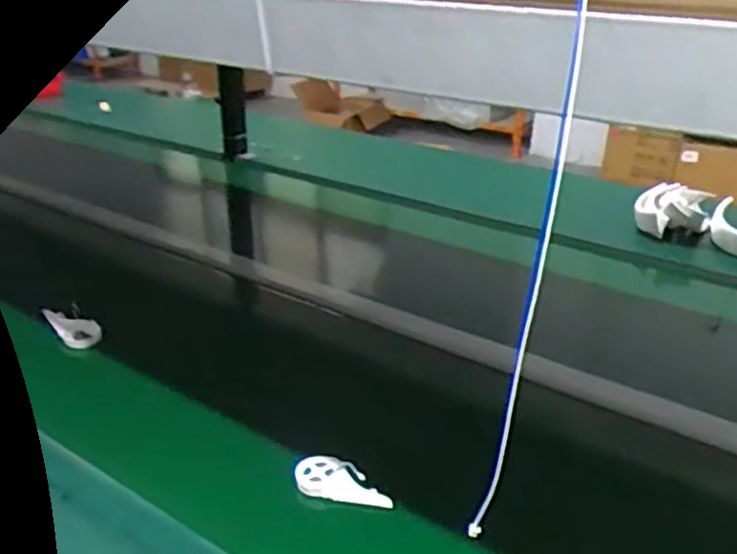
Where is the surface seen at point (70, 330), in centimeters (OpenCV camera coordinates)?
(-39.9, 7.2, 93.0)

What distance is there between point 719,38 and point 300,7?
20.3cm

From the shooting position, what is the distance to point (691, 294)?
117.5 cm

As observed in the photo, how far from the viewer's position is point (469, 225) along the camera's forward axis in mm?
1349

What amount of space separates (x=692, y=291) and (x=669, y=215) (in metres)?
0.14

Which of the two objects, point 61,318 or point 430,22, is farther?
point 61,318

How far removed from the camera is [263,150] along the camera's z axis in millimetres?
1889

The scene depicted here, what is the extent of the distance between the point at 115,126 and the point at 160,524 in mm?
1766

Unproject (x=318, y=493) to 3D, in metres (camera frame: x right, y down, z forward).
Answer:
(-0.047, 0.203, 0.651)

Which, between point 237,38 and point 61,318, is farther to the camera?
point 61,318

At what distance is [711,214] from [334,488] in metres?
0.92

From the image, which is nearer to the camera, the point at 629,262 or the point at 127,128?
the point at 629,262

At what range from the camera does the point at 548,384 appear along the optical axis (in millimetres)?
832

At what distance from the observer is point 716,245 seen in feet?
3.85

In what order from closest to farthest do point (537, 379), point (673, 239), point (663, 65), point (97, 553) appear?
point (663, 65)
point (97, 553)
point (537, 379)
point (673, 239)

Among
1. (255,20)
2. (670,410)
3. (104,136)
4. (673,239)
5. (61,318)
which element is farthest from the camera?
(104,136)

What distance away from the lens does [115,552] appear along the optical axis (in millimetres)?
578

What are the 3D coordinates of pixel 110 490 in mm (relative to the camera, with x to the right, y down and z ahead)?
(-236, 195, 635)

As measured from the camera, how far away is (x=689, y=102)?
0.838 feet

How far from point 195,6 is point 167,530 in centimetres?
43.4

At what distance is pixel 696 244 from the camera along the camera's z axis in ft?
4.00

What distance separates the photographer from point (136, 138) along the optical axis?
2.08 meters

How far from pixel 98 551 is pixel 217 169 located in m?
1.34
